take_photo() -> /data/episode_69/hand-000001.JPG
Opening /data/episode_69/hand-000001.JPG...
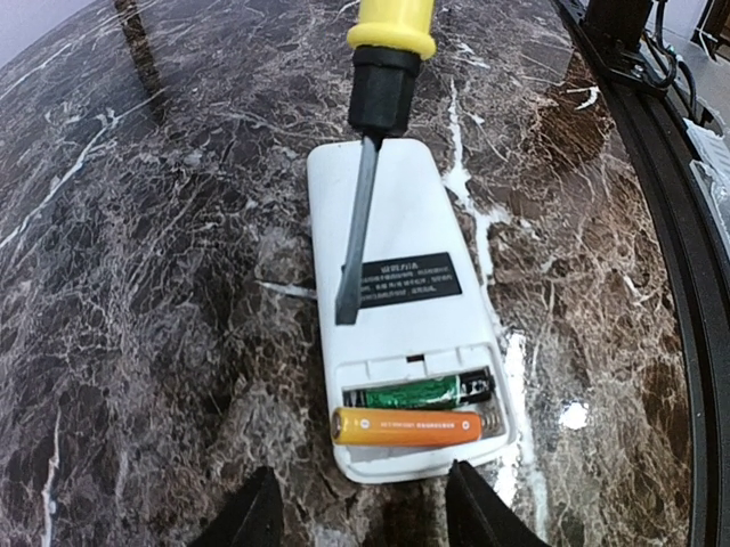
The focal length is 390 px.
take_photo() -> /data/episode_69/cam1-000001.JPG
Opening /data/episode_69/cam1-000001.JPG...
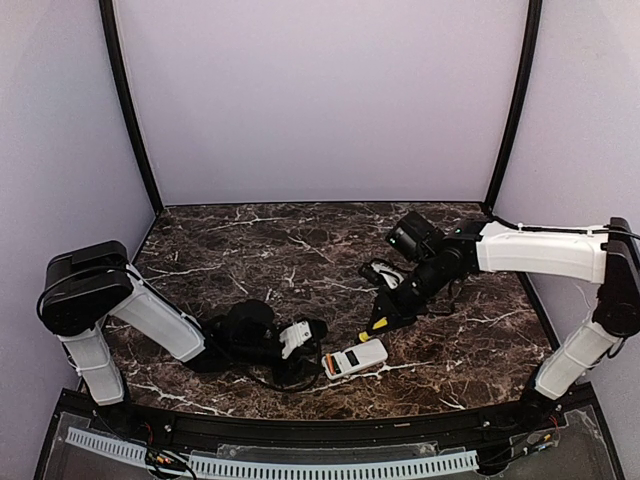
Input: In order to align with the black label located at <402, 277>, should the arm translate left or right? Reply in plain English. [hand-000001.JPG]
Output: Right, I think.
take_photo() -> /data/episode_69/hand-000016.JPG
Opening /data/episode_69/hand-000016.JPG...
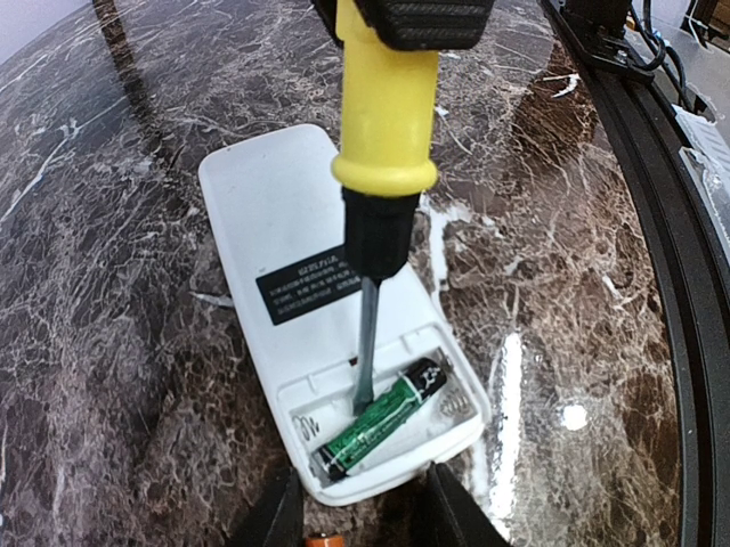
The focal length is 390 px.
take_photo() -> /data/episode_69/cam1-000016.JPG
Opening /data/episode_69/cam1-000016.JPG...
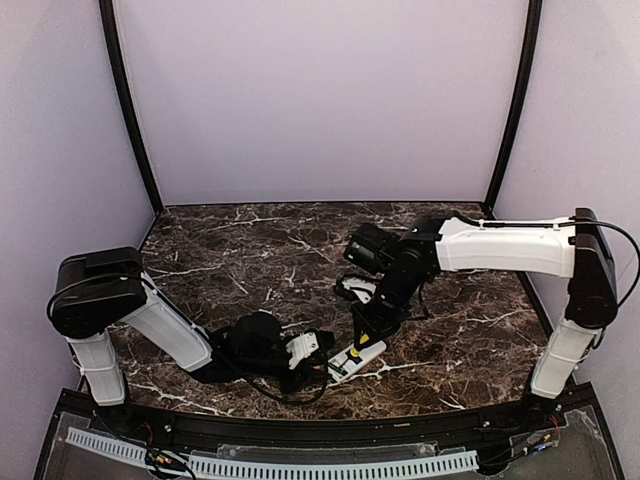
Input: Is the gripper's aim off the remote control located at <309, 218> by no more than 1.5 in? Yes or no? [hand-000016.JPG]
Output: No
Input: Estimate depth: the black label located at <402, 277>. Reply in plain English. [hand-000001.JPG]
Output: Approximately 4.9 in.
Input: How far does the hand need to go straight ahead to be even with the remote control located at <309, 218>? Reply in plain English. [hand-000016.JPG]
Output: 2.3 in along the approach axis.
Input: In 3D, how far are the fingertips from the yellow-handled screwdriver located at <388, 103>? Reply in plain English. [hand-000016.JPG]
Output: Around 3.5 in to the yellow-handled screwdriver located at <388, 103>.
